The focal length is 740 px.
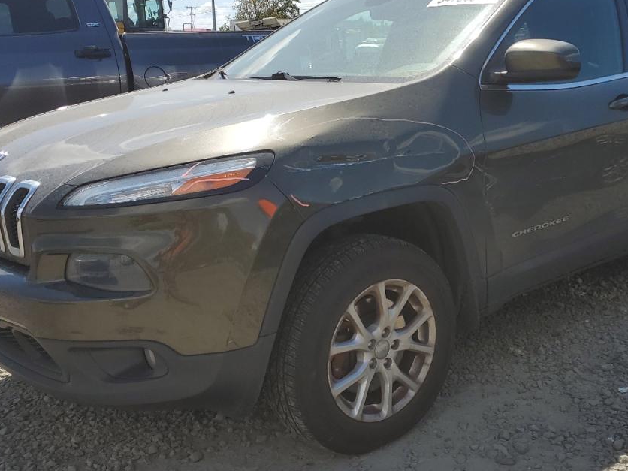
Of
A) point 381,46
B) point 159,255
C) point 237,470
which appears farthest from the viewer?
point 381,46

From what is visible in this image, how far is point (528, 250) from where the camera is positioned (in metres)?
3.05

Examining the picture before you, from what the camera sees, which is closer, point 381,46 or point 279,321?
point 279,321

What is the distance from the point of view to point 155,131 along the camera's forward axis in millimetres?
2529

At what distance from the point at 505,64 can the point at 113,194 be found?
1.57 meters

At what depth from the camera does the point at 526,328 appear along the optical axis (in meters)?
3.73

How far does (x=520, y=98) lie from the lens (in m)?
2.96

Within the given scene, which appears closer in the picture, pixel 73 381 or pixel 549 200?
pixel 73 381

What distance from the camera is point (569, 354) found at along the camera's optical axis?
343 centimetres

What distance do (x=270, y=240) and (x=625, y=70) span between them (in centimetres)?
216

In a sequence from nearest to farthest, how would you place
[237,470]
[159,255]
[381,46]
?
[159,255] < [237,470] < [381,46]

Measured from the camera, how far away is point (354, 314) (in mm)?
2544

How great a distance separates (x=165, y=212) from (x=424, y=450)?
4.28ft

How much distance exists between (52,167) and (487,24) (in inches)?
68.9

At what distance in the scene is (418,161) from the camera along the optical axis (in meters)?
2.62

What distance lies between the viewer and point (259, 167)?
2.31 meters

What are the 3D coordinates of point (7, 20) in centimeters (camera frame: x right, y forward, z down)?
(-241, 607, -169)

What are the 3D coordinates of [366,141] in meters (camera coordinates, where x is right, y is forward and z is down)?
(0.18, 2.52, -0.32)

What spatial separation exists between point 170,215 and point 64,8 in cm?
472

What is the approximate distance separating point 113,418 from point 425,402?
1255 millimetres

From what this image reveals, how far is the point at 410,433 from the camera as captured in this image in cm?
282

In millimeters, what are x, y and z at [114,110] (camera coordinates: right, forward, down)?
(-787, 3022, -496)
